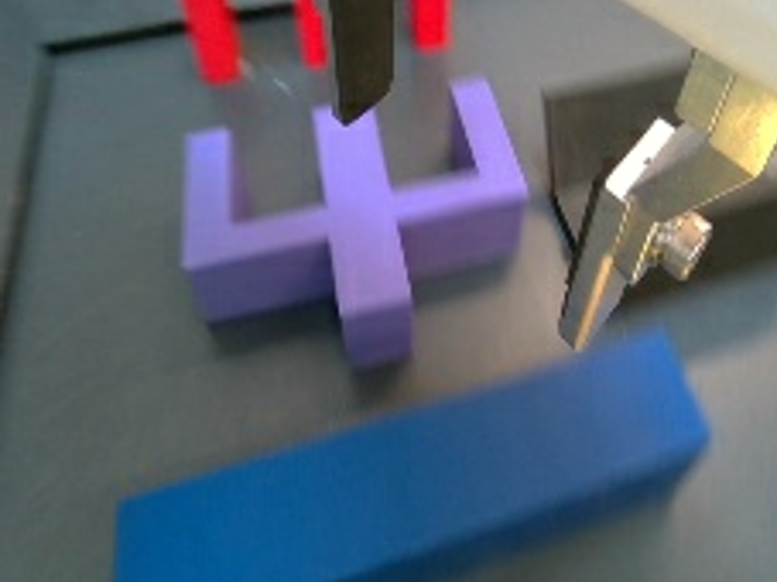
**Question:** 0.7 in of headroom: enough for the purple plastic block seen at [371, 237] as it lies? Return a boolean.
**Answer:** false

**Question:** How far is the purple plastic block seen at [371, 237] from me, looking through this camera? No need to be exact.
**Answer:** 9 in

